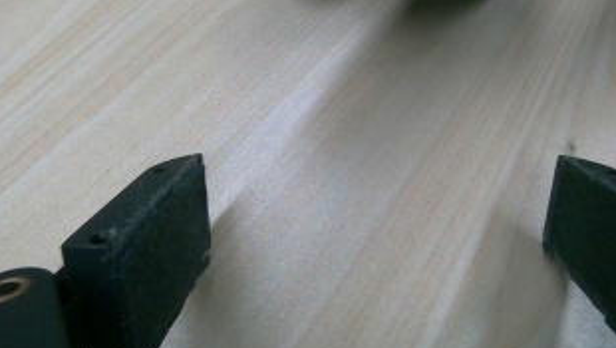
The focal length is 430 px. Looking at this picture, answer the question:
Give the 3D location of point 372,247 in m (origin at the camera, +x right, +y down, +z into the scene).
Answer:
(0.016, 0.017, 0.103)

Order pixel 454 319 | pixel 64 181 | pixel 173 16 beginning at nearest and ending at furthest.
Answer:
pixel 454 319
pixel 64 181
pixel 173 16

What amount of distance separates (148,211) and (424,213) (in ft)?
0.214

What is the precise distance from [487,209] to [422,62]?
4.8cm

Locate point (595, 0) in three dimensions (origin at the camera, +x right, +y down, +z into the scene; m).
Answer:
(0.095, -0.057, 0.132)

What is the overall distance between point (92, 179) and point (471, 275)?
0.098 m

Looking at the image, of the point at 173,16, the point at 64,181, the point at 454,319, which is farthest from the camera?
the point at 173,16

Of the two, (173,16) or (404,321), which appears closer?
(404,321)

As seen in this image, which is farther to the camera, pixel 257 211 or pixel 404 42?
pixel 404 42

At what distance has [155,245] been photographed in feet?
0.224

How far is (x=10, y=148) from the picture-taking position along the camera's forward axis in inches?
4.77

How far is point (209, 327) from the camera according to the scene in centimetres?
9.8

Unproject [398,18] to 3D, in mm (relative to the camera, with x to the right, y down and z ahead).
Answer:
(29, -49, 133)

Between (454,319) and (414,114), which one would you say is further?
(414,114)

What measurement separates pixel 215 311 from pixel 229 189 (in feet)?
0.096

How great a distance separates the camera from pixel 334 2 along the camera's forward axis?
5.42 inches

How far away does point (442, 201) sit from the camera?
10.7cm

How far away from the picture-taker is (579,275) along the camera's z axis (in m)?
0.078

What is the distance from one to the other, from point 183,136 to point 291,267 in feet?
0.154

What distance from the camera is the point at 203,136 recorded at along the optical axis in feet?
0.391

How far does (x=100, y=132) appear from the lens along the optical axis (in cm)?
12.2

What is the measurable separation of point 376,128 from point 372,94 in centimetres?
1.1

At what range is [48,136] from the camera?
0.122 m
